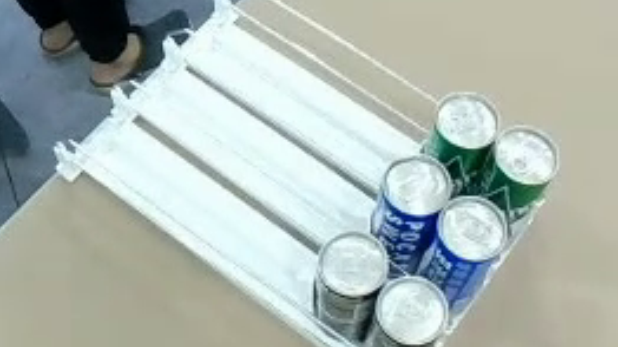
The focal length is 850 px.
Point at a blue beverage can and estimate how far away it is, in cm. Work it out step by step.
Pixel: (418, 185)
Endpoints: (378, 198), (434, 225)
Apparent size = √((434 - 378)² + (225 - 198)²) = 62 px
Actual size ≈ 4.5 cm
Distance from the camera = focal length × actual size / apparent size = 850 × 4.5 / 62 = 61.7 cm
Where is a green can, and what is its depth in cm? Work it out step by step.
Pixel: (465, 123)
Endpoints: (432, 131), (490, 151)
Apparent size = √((490 - 432)² + (151 - 131)²) = 61 px
Actual size ≈ 4.7 cm
Distance from the camera = focal length × actual size / apparent size = 850 × 4.7 / 61 = 65.5 cm
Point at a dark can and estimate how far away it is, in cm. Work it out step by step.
Pixel: (350, 260)
Endpoints: (318, 270), (377, 293)
Apparent size = √((377 - 318)² + (293 - 270)²) = 63 px
Actual size ≈ 4.6 cm
Distance from the camera = focal length × actual size / apparent size = 850 × 4.6 / 63 = 62.1 cm
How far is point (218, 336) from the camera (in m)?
0.724
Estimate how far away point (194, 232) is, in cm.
75.8
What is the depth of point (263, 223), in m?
0.758
